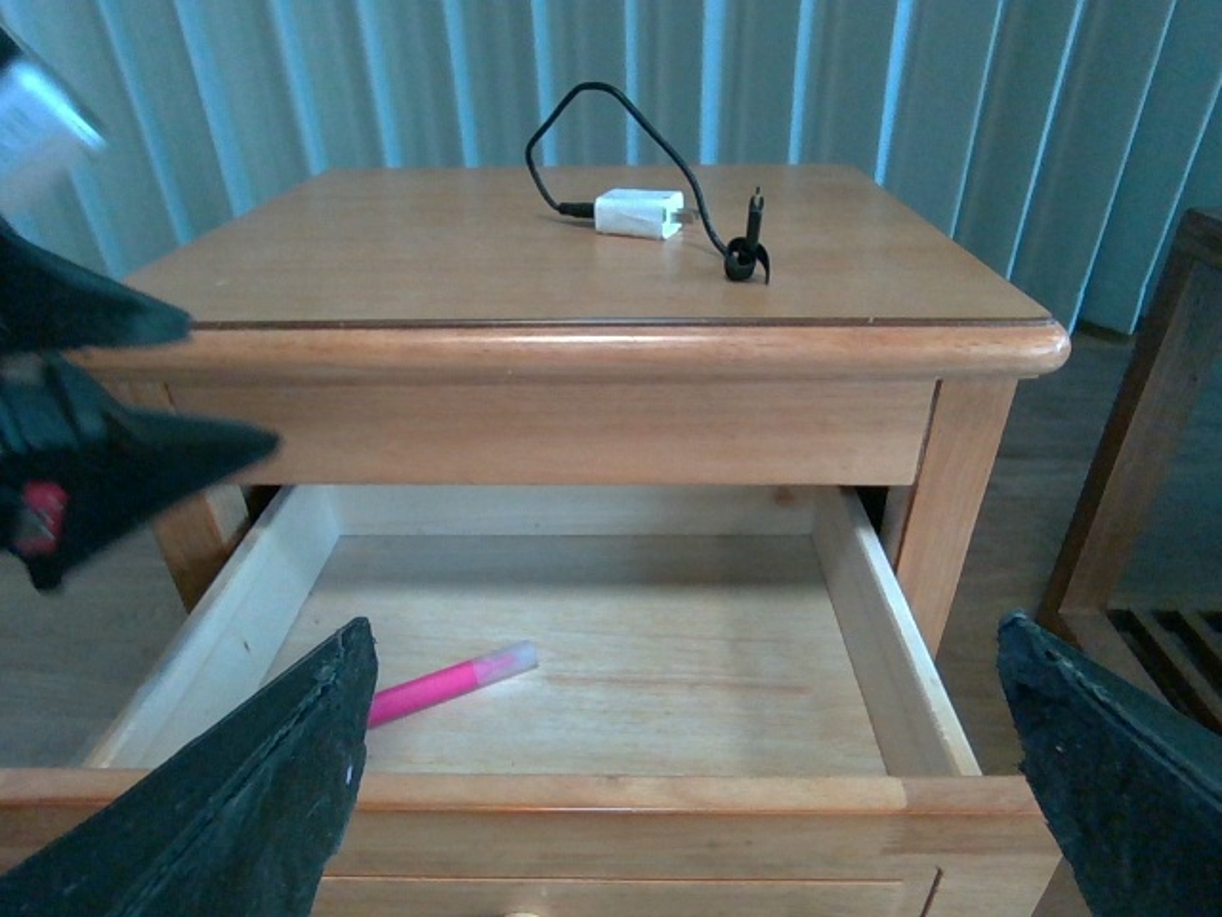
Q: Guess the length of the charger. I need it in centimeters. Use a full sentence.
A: The span of the charger along its longest direction is 5.4 cm.
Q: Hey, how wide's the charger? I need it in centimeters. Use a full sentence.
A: The charger is approximately 3.0 cm in width.
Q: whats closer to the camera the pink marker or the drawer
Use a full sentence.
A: Out of the pink marker and the drawer, closest to the camera is the drawer.
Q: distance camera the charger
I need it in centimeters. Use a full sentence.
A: The charger is at a depth of 46.1 cm.
